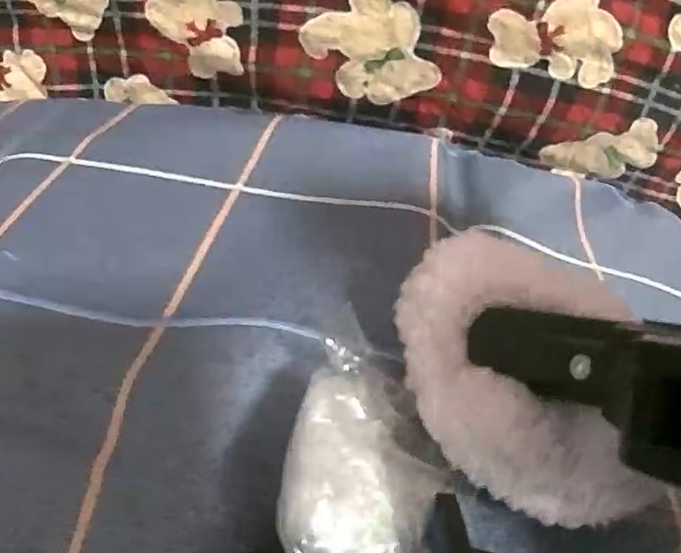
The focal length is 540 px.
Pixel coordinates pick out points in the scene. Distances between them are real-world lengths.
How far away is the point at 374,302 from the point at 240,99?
6.94 inches

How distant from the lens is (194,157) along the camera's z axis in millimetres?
258

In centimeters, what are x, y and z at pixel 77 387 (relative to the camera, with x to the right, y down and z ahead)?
(-7.8, 3.0, 14.4)

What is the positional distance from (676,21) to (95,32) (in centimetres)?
32.8

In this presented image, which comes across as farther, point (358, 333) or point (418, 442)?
point (358, 333)

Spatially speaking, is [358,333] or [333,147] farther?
[333,147]

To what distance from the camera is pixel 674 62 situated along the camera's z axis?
0.250m

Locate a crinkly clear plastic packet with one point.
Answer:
[345,487]

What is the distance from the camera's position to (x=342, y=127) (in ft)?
0.981

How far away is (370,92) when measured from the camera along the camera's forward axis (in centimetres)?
29.3

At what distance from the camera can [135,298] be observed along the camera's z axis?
0.177 meters

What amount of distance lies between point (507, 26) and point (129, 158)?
0.202m

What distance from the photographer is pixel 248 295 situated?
186 millimetres

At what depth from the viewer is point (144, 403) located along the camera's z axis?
0.472 ft

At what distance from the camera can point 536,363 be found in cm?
10.6

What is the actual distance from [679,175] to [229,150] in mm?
281

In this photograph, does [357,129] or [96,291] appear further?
[357,129]

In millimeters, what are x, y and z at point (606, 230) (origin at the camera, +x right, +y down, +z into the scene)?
(147, -31, 274)
